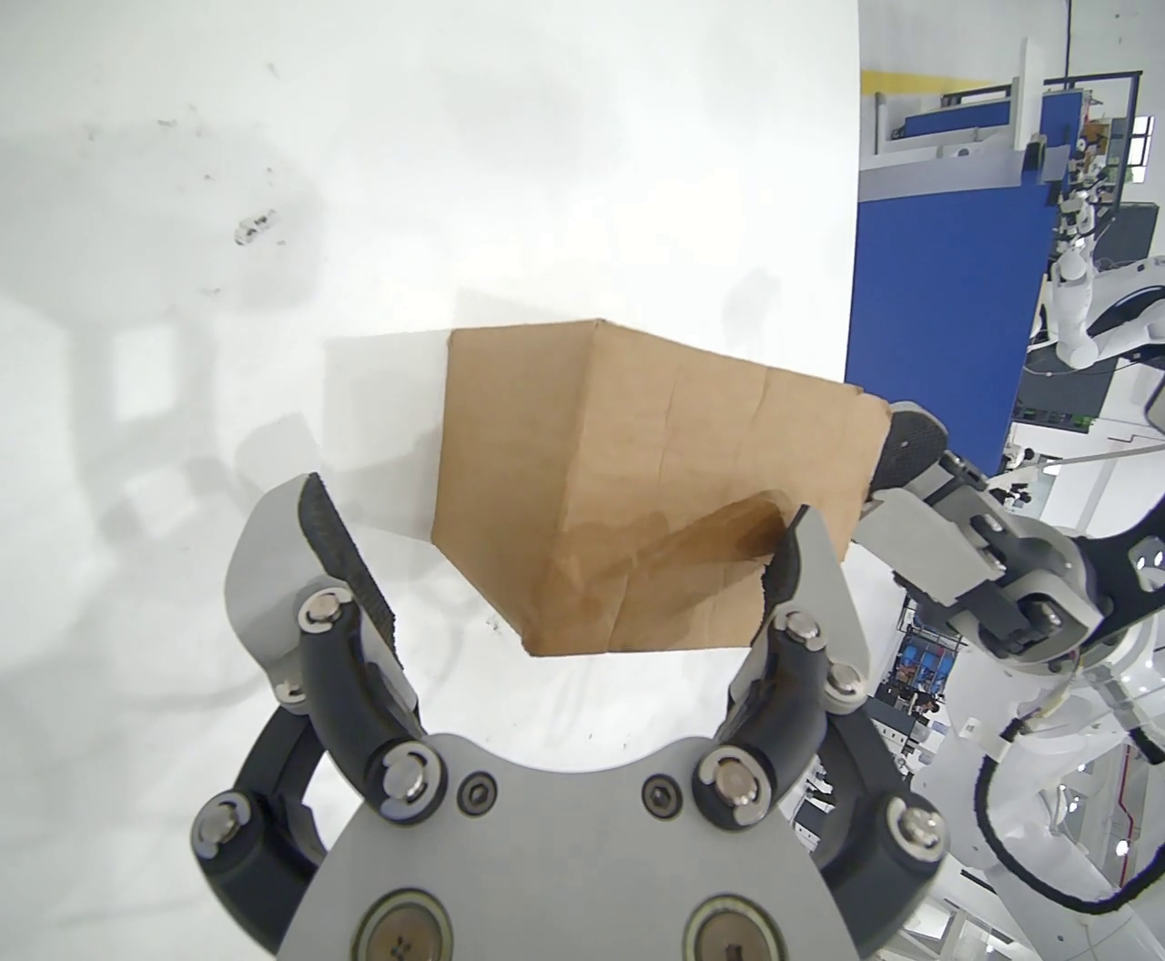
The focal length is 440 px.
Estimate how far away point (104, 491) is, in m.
0.102
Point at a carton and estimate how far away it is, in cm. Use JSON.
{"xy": [637, 510], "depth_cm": 10.7}
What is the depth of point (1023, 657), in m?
0.149
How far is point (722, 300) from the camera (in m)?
0.254
